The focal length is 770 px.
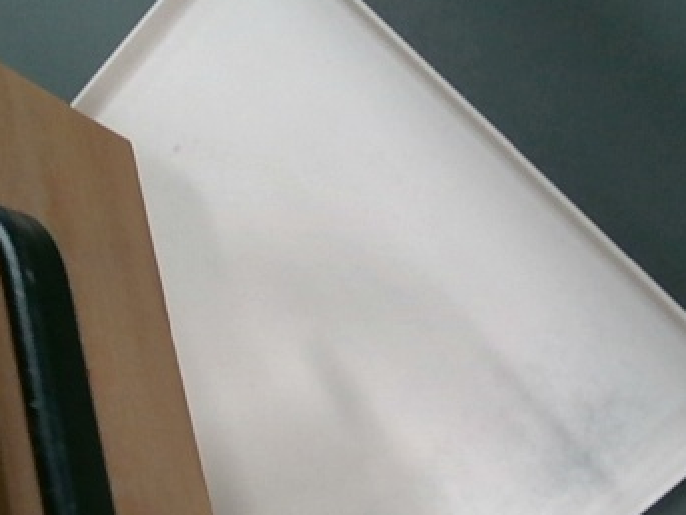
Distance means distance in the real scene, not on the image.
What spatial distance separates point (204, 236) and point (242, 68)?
0.098m

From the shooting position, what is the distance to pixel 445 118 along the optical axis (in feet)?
1.321

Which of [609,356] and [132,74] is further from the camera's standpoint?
[132,74]

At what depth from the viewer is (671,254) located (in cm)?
35.3

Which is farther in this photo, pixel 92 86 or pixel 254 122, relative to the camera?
pixel 92 86

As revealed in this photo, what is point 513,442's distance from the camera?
0.362 m

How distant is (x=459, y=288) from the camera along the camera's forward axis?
0.385 meters

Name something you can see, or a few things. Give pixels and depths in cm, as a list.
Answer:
- handle [62, 438]: 13.6 cm

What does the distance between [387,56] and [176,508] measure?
276mm

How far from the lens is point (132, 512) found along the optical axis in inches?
7.96

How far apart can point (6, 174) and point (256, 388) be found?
0.736ft

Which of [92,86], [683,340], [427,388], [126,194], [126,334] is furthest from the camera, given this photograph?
[92,86]

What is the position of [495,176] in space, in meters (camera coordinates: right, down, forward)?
(0.076, -0.040, 0.389)

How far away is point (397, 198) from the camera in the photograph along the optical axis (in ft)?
1.327

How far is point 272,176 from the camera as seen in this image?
433mm

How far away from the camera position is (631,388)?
34.8 centimetres

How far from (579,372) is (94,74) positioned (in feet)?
1.083

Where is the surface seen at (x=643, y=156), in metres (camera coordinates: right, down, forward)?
(0.142, -0.047, 0.366)
